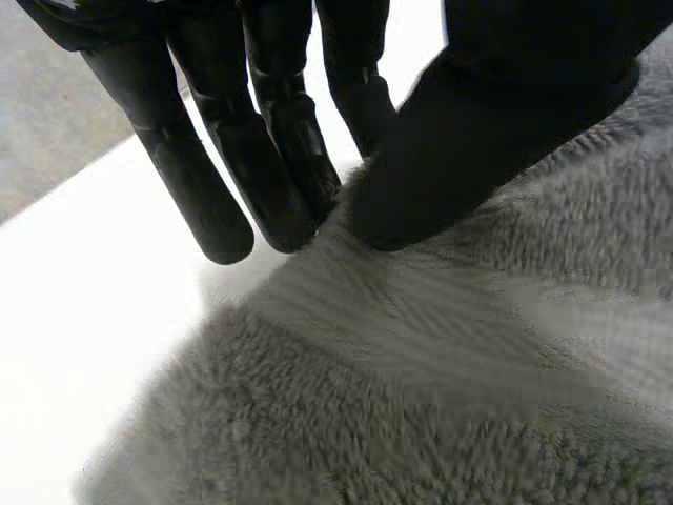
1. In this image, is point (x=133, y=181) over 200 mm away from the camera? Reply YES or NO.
YES
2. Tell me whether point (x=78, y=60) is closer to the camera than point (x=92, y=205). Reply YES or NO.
NO
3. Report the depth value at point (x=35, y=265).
327 mm
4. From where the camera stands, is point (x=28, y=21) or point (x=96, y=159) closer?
point (x=28, y=21)
